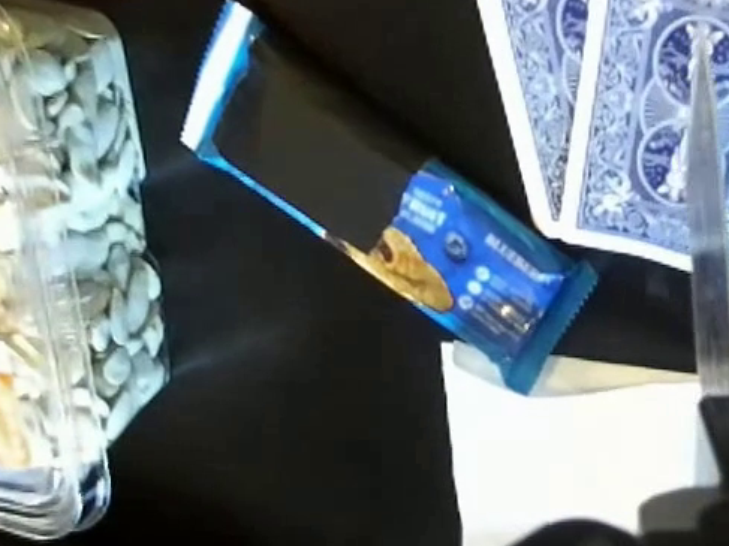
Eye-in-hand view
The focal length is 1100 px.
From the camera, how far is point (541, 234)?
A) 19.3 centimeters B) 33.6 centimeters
B
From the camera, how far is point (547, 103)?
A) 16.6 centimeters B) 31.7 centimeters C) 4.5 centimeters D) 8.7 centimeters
B
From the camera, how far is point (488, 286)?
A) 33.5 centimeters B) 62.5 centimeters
A
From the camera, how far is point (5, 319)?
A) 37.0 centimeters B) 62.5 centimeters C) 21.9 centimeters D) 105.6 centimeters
A
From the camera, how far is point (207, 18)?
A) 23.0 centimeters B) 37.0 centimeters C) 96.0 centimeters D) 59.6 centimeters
B
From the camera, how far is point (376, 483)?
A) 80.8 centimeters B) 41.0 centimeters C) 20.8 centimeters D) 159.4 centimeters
B
